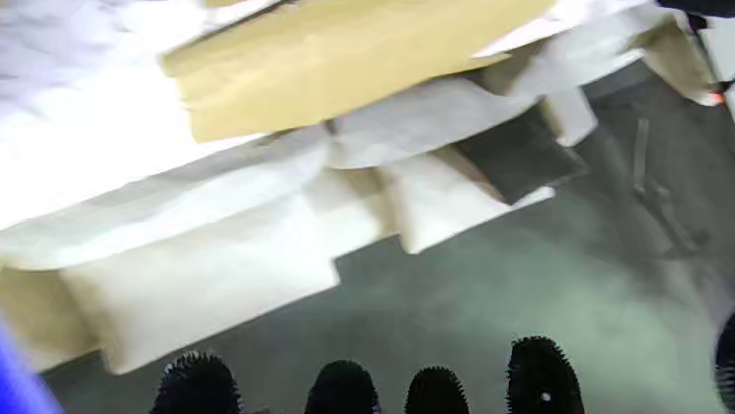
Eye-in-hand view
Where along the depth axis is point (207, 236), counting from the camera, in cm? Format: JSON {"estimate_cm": 76.9}
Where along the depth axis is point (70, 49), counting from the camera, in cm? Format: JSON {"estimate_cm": 29.0}
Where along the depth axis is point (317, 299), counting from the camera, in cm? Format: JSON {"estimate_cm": 78.8}
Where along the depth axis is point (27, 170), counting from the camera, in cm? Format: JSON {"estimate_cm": 39.5}
